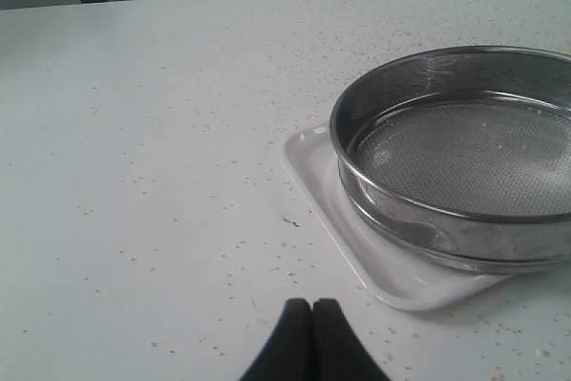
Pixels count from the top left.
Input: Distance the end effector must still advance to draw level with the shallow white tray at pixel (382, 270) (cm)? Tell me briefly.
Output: That'd be 15.9 centimeters.
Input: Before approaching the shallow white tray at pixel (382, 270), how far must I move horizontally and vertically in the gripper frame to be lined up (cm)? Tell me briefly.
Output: Shift 4.7 centimeters to the right and 6.7 centimeters down.
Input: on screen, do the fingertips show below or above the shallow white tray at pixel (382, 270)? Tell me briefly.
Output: In the camera image, the fingertips are below the shallow white tray at pixel (382, 270).
